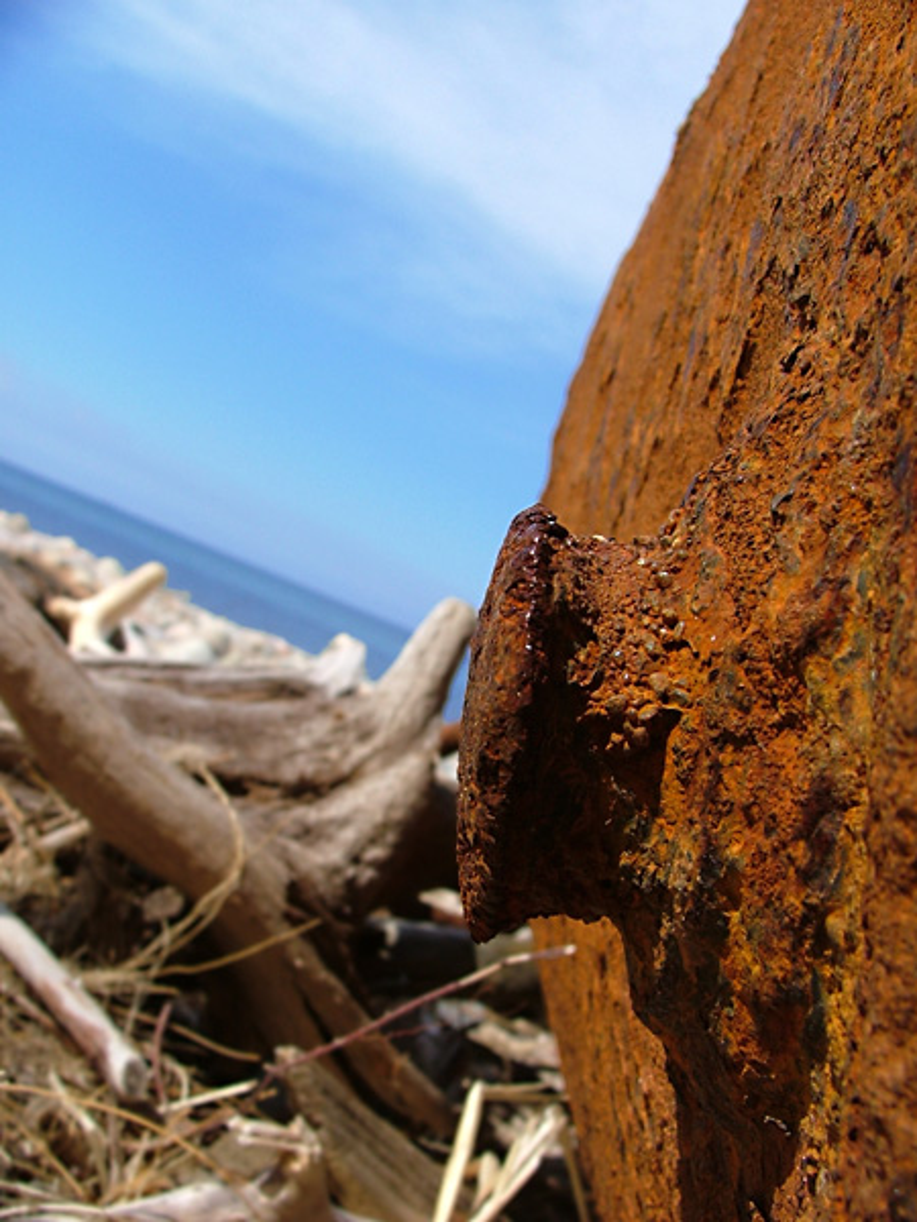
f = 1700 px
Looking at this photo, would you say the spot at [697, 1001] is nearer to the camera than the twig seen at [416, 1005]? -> Yes
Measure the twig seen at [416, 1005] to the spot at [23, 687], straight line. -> 18.8 cm
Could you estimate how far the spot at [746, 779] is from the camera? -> 28.2 cm
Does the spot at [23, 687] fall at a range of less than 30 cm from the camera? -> No
